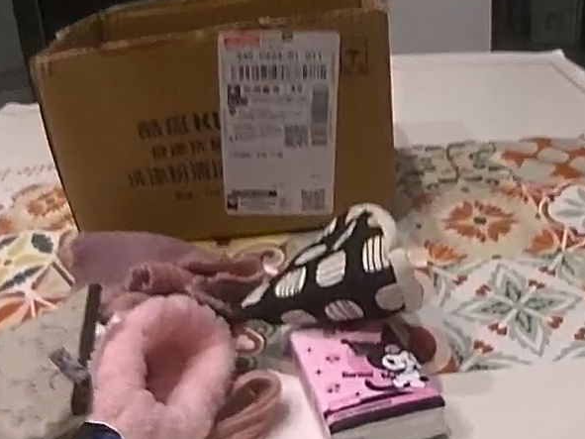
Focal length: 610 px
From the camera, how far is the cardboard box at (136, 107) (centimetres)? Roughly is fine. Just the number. 36
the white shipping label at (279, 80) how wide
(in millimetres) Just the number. 72
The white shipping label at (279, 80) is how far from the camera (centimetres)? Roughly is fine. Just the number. 36
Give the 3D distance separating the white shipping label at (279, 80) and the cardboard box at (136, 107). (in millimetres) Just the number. 93
